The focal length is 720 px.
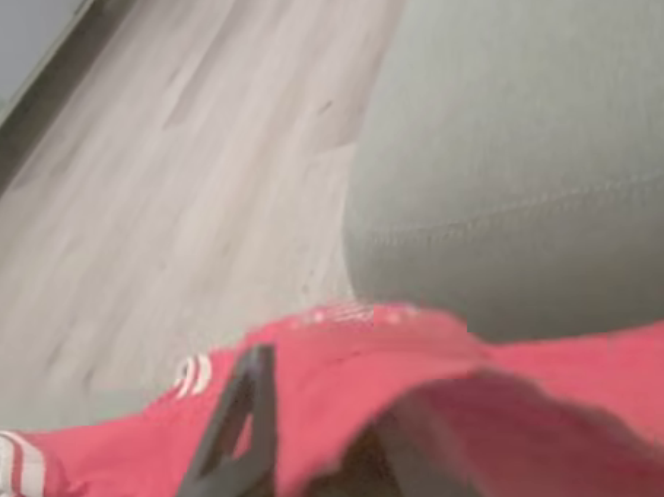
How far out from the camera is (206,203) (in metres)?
1.476

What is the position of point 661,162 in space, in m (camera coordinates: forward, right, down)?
(0.430, 0.188, -0.048)

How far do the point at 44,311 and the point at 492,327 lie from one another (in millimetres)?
1303

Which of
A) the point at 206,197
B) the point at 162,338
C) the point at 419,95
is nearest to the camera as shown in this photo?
the point at 419,95

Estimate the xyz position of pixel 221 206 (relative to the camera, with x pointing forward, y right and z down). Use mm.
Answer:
(1431, -222, -84)

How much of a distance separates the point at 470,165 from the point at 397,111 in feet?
0.359

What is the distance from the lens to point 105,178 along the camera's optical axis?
1.886 meters

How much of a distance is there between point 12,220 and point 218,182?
92.1cm

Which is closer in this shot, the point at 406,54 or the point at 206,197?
the point at 406,54

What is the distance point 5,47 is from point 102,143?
0.645 meters

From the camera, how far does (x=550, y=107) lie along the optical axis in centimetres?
48.6

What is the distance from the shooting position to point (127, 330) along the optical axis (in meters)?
1.314

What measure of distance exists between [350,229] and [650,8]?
0.250 m

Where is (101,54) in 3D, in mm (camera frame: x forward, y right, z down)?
(2719, -871, -730)

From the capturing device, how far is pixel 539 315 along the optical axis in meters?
0.492

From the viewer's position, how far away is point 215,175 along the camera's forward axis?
5.032 feet

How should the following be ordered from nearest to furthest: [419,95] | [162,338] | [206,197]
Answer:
[419,95], [162,338], [206,197]

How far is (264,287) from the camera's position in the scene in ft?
3.831

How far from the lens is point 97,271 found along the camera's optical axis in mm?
1542

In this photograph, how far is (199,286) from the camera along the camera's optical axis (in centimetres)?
128.2

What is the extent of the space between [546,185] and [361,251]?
14.9 cm

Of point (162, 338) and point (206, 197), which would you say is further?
point (206, 197)
